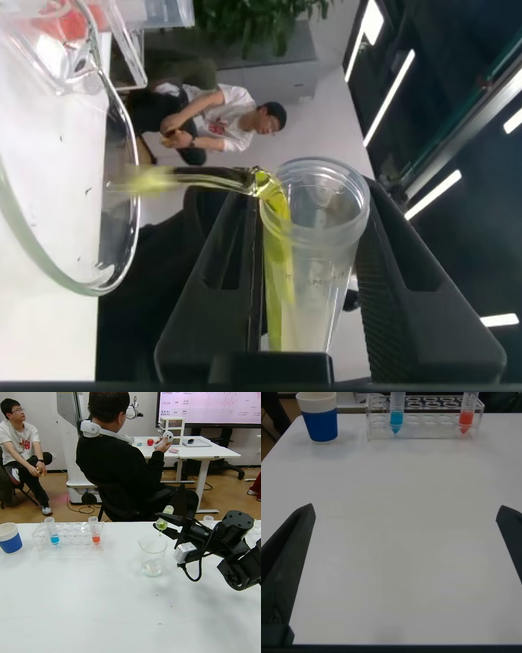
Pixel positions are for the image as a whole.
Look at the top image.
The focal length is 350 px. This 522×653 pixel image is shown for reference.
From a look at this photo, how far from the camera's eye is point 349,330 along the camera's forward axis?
9.211 ft

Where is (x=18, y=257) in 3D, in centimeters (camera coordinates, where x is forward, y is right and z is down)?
(22.1, -14.7, 3.8)

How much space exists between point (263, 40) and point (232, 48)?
302 millimetres

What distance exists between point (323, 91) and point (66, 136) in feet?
12.995

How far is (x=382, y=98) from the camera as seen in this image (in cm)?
496.2

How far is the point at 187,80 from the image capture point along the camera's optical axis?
92.14 inches

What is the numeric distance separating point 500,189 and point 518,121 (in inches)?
30.52

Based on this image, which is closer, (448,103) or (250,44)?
(250,44)

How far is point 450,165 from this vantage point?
13.976ft

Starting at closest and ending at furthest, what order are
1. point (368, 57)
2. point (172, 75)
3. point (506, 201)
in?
1. point (172, 75)
2. point (506, 201)
3. point (368, 57)

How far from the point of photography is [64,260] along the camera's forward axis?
27.2 centimetres

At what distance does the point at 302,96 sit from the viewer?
148.52 inches

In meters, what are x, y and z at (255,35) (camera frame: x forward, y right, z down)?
(2.925, -0.036, -1.324)

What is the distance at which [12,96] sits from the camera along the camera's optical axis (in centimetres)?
23.9

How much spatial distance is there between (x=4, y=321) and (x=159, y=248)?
1.713 ft

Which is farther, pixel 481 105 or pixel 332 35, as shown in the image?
pixel 332 35

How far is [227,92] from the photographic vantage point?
2.301 metres
